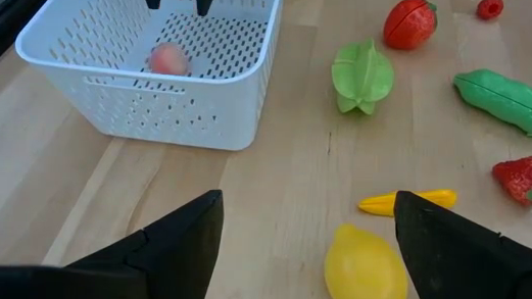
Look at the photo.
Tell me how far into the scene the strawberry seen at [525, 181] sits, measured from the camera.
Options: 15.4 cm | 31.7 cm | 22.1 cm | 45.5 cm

22.1 cm

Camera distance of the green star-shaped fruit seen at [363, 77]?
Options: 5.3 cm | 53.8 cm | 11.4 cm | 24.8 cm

24.8 cm

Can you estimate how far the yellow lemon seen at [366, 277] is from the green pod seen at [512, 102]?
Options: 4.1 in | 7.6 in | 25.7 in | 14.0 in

7.6 in

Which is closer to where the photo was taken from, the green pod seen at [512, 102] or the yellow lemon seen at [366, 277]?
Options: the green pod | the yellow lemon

the yellow lemon

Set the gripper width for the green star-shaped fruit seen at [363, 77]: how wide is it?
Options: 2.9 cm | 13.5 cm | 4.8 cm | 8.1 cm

4.8 cm

